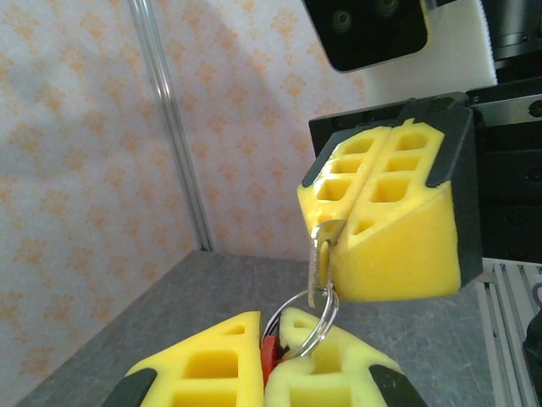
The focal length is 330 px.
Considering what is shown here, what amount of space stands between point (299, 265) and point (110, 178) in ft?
1.558

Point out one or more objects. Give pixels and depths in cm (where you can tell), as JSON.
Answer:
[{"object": "keyring", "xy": [268, 357]}, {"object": "key", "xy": [319, 263], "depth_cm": 8.9}]

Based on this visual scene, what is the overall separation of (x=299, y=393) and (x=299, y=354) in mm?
13

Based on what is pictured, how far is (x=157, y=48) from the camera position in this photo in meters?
0.804

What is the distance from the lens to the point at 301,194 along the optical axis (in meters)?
0.116

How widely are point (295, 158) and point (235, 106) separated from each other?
19.1cm

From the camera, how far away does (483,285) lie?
62.9 cm

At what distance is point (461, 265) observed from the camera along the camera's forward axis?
3.79 inches

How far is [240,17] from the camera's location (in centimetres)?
70.4

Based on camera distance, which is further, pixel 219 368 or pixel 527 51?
pixel 527 51

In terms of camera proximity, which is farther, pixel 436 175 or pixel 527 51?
pixel 527 51

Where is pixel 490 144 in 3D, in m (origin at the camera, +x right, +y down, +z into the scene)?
(0.086, -0.023, 0.127)

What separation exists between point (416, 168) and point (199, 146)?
2.716 feet

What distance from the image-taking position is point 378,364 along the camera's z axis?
64 millimetres

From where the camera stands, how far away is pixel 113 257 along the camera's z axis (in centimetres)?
74.1

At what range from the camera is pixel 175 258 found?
2.996 feet

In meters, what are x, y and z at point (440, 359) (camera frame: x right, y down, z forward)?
(0.262, 0.234, 0.497)

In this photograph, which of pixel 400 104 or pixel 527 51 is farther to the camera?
pixel 527 51
